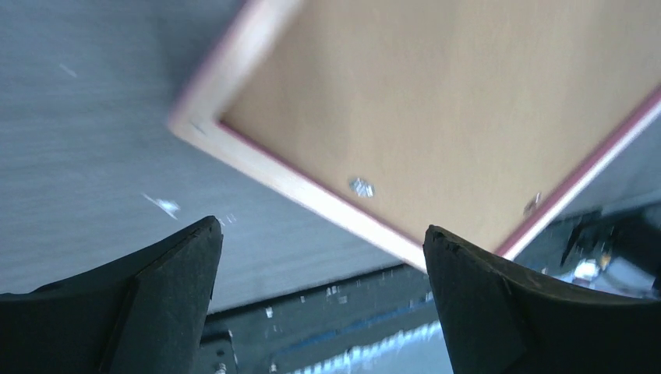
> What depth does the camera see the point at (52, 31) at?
The point at (52, 31) sits about 0.140 metres away.
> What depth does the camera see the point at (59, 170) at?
The point at (59, 170) sits about 0.167 metres away.
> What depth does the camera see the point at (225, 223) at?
The point at (225, 223) sits about 0.220 metres away.
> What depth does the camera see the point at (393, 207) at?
The point at (393, 207) sits about 0.263 metres away.
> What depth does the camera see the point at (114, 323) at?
The point at (114, 323) sits about 0.073 metres away.
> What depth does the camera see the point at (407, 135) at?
The point at (407, 135) sits about 0.227 metres away.
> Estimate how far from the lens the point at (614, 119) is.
About 0.319 metres.
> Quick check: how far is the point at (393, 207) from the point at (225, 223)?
0.125 metres
